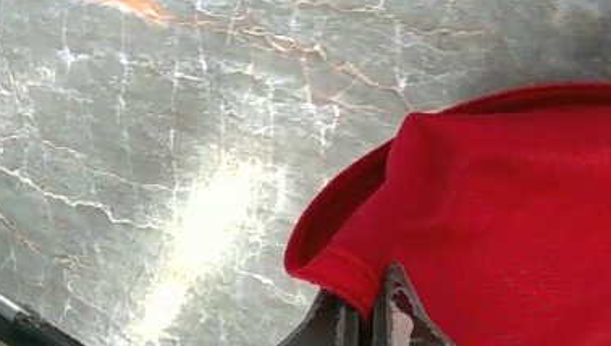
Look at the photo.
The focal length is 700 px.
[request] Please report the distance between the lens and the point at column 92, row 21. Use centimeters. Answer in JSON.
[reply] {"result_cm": 22.5}
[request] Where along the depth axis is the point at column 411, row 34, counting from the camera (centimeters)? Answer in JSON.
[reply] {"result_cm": 18.6}
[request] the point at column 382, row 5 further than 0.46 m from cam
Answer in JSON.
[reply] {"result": false}
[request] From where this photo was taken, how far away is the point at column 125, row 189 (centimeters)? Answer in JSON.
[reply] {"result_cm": 25.7}
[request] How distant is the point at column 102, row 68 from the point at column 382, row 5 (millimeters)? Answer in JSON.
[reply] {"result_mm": 98}
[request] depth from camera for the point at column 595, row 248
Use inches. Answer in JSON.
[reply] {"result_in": 7.4}
